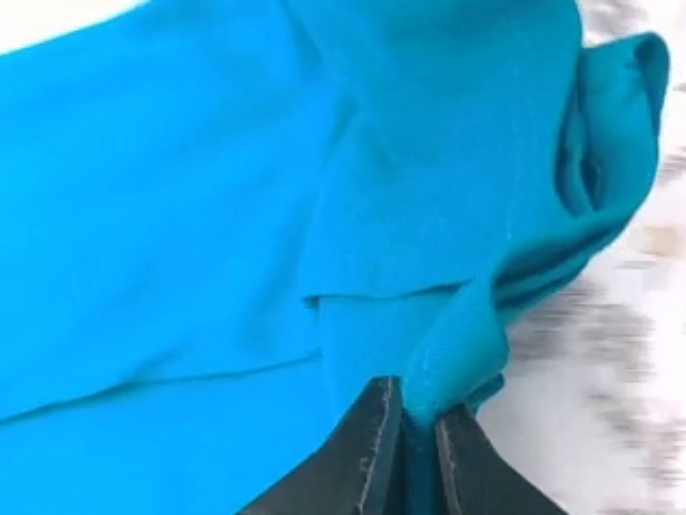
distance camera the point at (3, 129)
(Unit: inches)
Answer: 11.5 inches
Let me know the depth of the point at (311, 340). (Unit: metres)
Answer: 0.248 metres
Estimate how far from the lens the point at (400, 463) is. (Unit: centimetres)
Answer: 12.2 centimetres
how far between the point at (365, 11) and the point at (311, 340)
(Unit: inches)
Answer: 4.3 inches
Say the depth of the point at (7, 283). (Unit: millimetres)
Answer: 283 millimetres
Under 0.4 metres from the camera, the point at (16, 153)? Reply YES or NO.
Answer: YES
